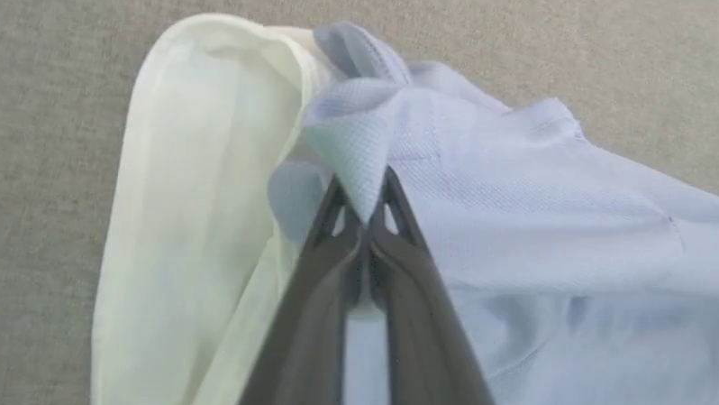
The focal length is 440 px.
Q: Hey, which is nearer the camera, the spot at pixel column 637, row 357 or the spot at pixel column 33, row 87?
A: The spot at pixel column 33, row 87.
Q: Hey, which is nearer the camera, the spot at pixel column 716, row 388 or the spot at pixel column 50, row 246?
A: The spot at pixel column 50, row 246.
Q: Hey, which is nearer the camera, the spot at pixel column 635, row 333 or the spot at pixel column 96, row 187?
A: The spot at pixel column 96, row 187.
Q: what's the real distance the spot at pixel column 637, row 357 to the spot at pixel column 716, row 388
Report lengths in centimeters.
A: 9 cm.
